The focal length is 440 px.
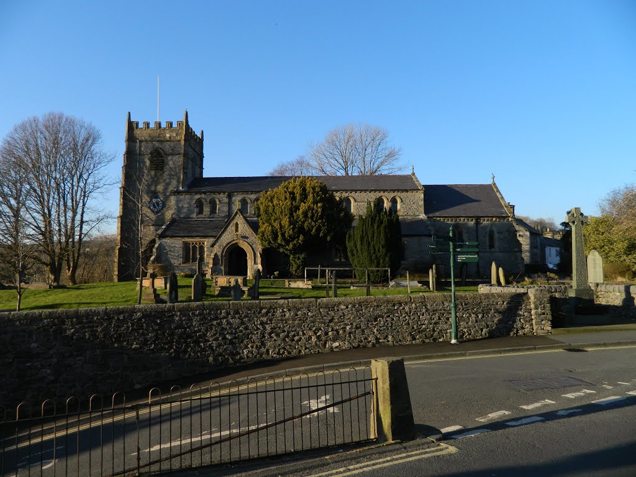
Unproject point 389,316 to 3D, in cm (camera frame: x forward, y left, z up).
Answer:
(1433, -231, -253)

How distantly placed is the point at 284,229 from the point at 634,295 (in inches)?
859

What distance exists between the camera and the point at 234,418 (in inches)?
327

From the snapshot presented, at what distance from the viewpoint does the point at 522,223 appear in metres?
43.2

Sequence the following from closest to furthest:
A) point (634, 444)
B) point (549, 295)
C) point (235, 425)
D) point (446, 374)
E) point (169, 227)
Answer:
point (634, 444)
point (235, 425)
point (446, 374)
point (549, 295)
point (169, 227)

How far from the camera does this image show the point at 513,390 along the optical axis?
8.80 metres

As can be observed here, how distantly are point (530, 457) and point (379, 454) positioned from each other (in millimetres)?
1907

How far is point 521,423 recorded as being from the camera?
6926mm

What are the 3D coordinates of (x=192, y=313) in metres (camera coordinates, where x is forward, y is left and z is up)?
(13.45, 3.84, -2.30)

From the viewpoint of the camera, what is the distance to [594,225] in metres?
32.9

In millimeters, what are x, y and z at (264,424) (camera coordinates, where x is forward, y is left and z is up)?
(7797, 940, -3291)

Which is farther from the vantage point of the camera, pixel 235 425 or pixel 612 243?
pixel 612 243

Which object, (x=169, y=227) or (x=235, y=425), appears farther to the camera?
(x=169, y=227)

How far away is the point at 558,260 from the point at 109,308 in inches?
2701

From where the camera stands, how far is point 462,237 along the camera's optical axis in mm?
39469

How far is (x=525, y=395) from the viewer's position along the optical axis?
840cm

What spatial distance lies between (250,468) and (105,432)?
16.6 ft

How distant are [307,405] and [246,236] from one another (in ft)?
82.1

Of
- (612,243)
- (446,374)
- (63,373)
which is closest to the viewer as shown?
(446,374)

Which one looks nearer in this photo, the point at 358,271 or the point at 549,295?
the point at 549,295

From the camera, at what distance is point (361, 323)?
14102 millimetres

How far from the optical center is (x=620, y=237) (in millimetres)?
28250

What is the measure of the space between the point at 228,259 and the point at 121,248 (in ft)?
40.0
